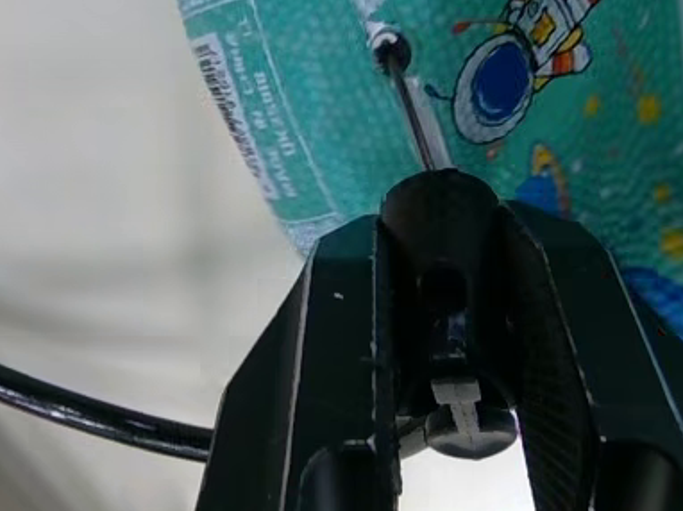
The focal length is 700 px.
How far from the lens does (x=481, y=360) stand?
0.082 meters

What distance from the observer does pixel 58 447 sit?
191 millimetres

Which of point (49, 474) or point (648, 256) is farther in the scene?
point (49, 474)

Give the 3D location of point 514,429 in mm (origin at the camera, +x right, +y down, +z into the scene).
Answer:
(22, 22, 90)

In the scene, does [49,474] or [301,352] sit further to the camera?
[49,474]

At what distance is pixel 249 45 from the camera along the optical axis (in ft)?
0.359

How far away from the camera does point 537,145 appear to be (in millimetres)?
111

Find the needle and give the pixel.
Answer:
(412, 106)

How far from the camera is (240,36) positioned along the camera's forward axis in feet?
0.358

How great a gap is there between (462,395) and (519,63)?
0.053m

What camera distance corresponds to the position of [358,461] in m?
0.062

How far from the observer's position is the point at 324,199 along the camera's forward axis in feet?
0.390

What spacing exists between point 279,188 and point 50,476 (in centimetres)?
11.8

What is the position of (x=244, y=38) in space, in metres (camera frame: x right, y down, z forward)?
(-0.015, -0.034, 0.109)

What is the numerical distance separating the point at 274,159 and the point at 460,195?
39 millimetres

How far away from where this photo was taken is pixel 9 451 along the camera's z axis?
0.186 metres

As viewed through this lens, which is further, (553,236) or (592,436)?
(553,236)
